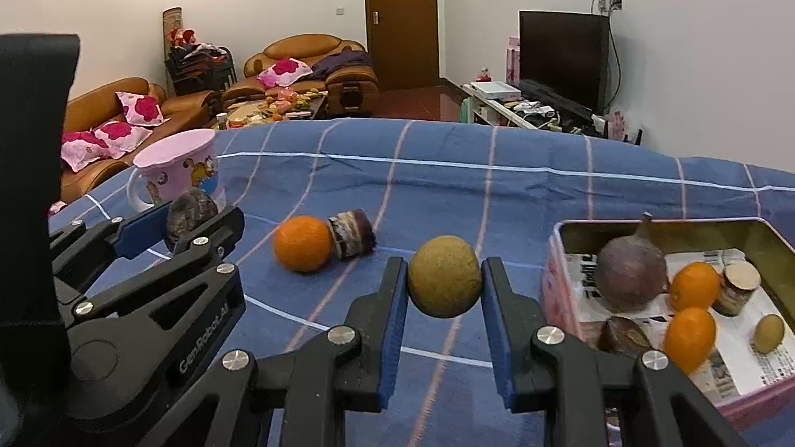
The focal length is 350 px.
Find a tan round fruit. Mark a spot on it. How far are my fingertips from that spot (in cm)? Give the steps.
Where the fingertips would meet: at (443, 274), depth ≈ 12.9 cm
Tan round fruit: at (446, 284), depth ≈ 10.7 cm
Ahead = object depth − fingertip depth = 10.7 − 12.9 = -2.2 cm
Right of the fingertips ≈ 0.1 cm
Down from the fingertips ≈ -0.3 cm
Distance = √(ahead² + right² + down²) = √((-2.2)² + 0.1² + (-0.3)²) = 2.2 cm
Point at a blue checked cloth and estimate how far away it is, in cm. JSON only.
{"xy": [552, 196], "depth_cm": 28.5}
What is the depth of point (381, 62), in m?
4.15
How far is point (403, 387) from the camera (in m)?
0.16
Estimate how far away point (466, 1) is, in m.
3.29
